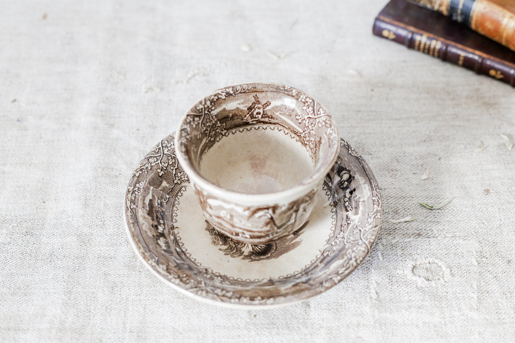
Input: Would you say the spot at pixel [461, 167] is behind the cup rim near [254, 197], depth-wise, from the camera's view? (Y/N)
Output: Y
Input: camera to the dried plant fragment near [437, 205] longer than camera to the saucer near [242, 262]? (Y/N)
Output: Y
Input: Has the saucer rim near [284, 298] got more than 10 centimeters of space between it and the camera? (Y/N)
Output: Y
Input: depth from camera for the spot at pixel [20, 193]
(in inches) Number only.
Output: 16.5
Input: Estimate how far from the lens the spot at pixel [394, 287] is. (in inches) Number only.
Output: 14.5
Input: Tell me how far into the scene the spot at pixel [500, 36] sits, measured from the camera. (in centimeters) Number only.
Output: 48.2
